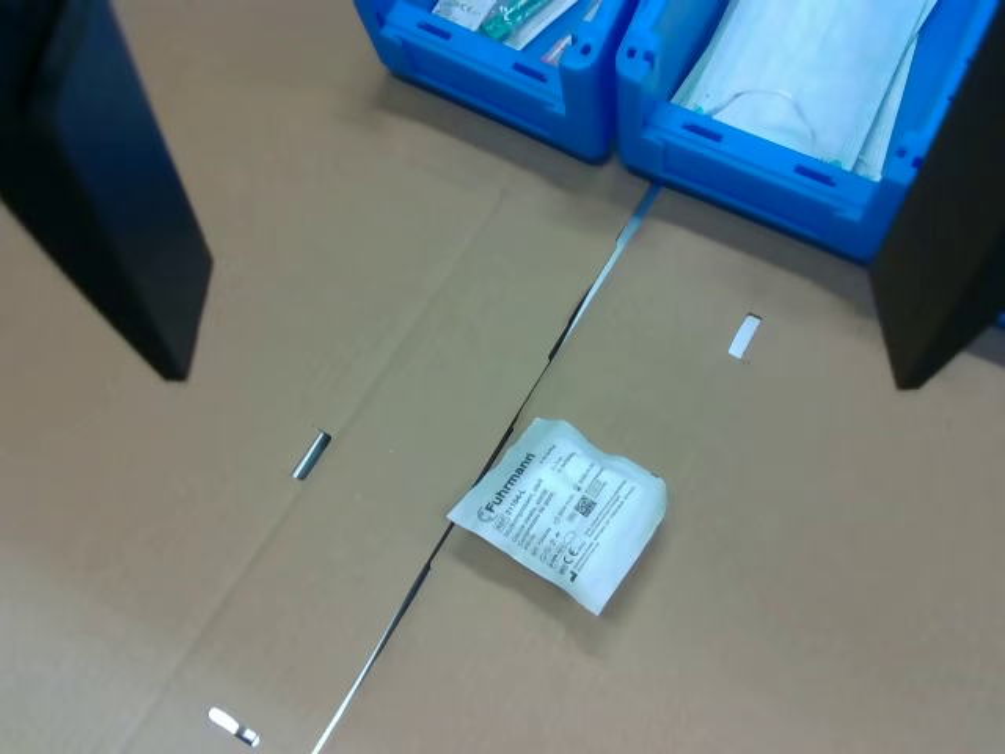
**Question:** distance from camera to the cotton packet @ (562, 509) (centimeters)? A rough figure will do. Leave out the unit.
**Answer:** 44

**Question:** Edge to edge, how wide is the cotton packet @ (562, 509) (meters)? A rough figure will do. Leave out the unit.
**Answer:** 0.08

